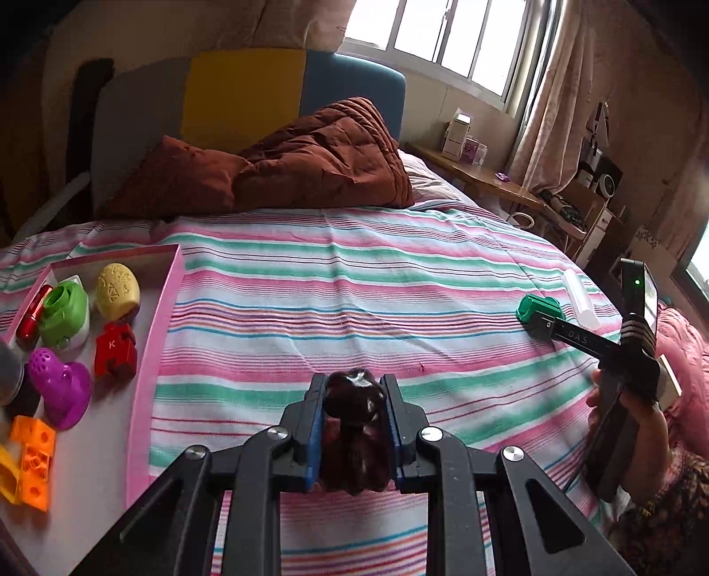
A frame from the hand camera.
the point at x=570, y=354 depth (from camera) (cm): 26.4
the point at x=510, y=244 depth from viewpoint (cm): 46.3
distance from camera to the point at x=142, y=194 (cm): 25.4
the point at x=402, y=481 distance to camera (cm): 6.2
nearer item, the point at x=275, y=282 vs the point at x=194, y=454: point at x=194, y=454
the point at x=267, y=153 depth estimate (cm): 41.2
the point at x=267, y=153 → the point at x=142, y=194 length (cm): 23.8
